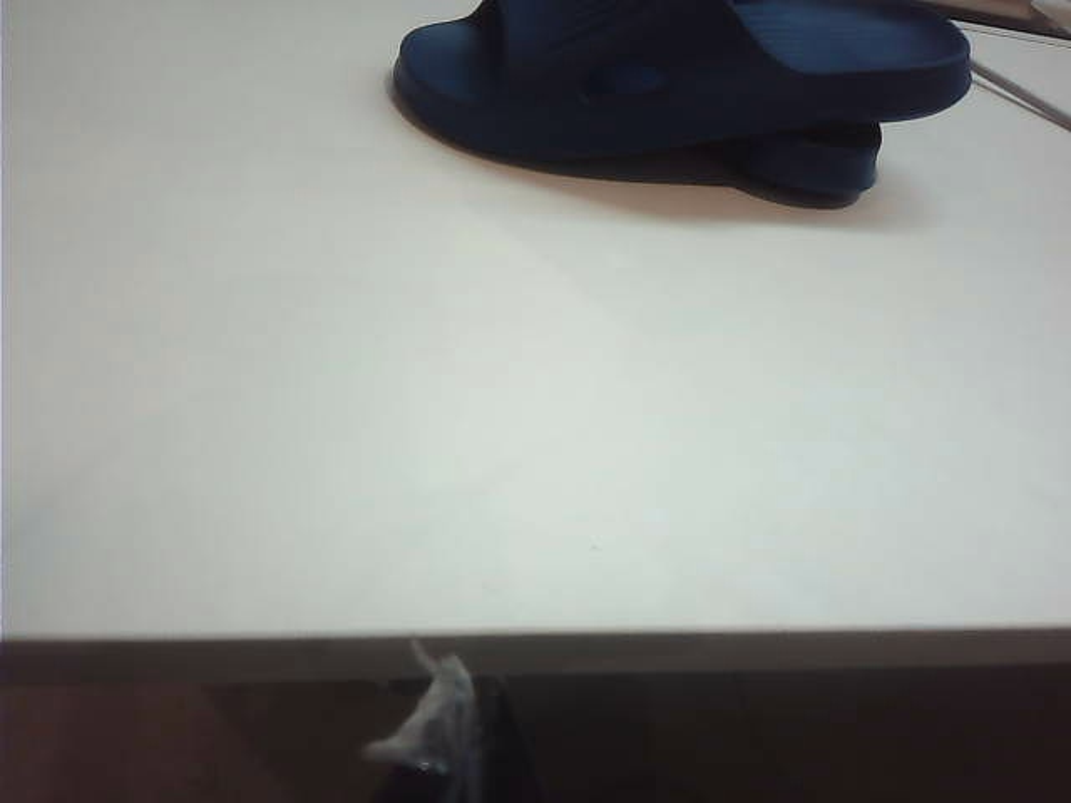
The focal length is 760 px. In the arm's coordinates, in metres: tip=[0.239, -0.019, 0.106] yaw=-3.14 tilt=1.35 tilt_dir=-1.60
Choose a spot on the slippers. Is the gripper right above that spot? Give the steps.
Slippers: pixel (686, 76)
Spot straight below the gripper: below the image
Gap right in the image ≈ 0.067 m
Gap up in the image ≈ 0.306 m
Image right, in the arm's axes = (cos(yaw), sin(yaw)) = (cos(-3.14), sin(-3.14)) = (-1.000, -0.002)
Image up, in the arm's axes = (-sin(yaw), cos(yaw)) = (0.002, -1.000)
Move = gap right * image right + gap up * image up = 0.067 * (-1.000, -0.002) + 0.306 * (0.002, -1.000) = (-0.066, -0.306) m
Goal = tip + move = (0.239, -0.019) + (-0.066, -0.306) = (0.173, -0.325) m
Distance to move = sqrt((-0.066)^2 + (-0.306)^2) = 0.313 m
Lined up (within 0.02 m)? 0.313 >= 0.02, so no
